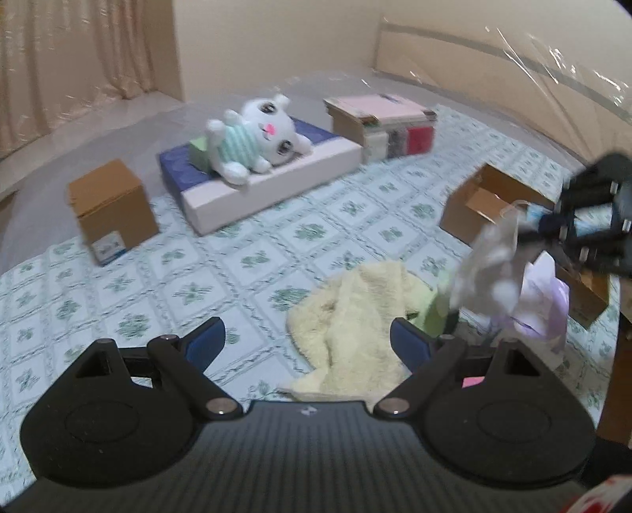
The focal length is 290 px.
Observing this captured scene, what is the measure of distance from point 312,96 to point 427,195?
72.0 cm

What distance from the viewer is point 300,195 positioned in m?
0.525

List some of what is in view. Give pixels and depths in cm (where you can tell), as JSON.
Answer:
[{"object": "yellow towel", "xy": [355, 316], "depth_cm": 30.7}, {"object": "counter", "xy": [237, 252], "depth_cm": 42.5}, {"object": "plush toy", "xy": [252, 138], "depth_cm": 43.8}, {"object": "open cardboard box", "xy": [473, 205]}, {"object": "flat blue-and-white box", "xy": [284, 177], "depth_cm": 48.7}]

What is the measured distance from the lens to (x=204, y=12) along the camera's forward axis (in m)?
0.852

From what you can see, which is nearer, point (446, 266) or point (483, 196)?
point (446, 266)

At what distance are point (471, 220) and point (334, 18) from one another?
4.731 ft

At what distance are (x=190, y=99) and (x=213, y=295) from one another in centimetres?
106.8

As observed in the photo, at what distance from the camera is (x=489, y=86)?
3.618 feet

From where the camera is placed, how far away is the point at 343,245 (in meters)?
0.436

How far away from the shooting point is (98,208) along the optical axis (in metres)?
0.351

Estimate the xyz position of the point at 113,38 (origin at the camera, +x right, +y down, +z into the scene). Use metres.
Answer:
(-1.125, -1.226, 1.074)

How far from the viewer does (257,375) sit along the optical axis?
28.9cm

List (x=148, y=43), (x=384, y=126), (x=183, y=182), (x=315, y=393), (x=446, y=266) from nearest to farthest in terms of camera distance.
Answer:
(x=315, y=393), (x=446, y=266), (x=183, y=182), (x=384, y=126), (x=148, y=43)

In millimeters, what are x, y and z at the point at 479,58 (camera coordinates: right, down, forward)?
(868, -973, 1065)

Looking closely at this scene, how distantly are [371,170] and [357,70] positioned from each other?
1.313 meters

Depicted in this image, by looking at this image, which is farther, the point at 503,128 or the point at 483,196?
the point at 503,128

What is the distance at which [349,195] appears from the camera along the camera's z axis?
527 mm

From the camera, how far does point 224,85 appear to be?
1128 millimetres
